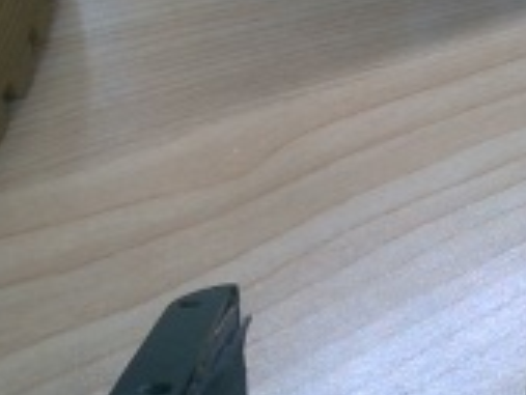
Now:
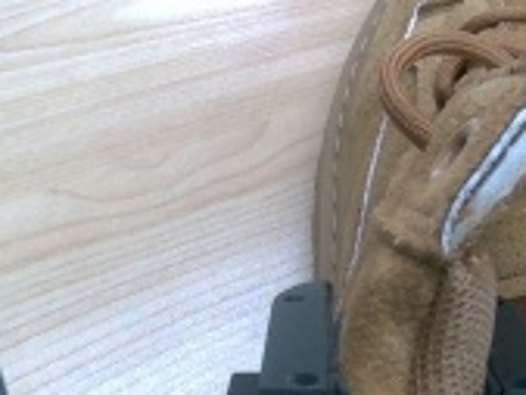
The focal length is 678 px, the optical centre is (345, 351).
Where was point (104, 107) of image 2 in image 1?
out of view
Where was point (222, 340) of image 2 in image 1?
out of view
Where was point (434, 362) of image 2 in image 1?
out of view
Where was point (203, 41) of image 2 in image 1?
out of view
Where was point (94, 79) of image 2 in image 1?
out of view
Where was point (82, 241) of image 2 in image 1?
out of view
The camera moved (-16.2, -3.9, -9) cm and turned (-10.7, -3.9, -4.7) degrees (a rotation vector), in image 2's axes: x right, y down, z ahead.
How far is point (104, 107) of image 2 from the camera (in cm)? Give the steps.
In image 1: out of view, so can't triangulate
Depth ≈ 23.3 cm
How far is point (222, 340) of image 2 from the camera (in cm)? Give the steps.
In image 1: out of view, so can't triangulate
Depth ≈ 21.5 cm
